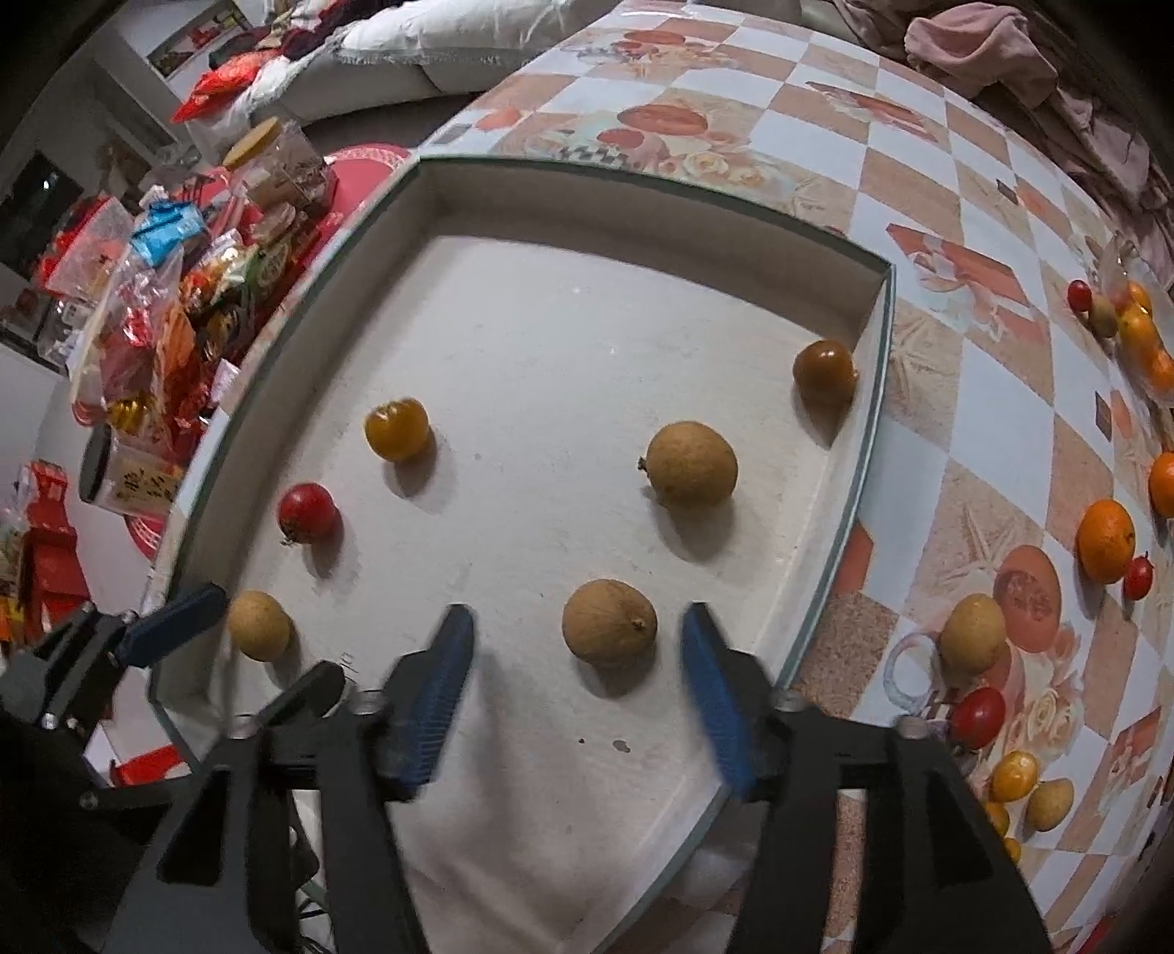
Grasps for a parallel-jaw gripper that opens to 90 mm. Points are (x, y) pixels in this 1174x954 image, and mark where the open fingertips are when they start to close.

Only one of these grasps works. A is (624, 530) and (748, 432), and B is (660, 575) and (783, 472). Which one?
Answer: A

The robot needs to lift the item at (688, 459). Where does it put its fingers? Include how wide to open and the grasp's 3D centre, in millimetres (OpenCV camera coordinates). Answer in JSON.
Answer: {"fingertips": [[611, 456], [762, 501]], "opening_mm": 48, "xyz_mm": [34, -7, 133]}

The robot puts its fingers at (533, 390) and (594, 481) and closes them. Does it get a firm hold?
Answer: No

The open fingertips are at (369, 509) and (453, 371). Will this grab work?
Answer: Yes

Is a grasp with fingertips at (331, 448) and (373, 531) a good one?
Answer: No

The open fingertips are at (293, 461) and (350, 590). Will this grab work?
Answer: Yes

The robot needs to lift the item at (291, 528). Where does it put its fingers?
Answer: [[306, 575], [336, 463]]

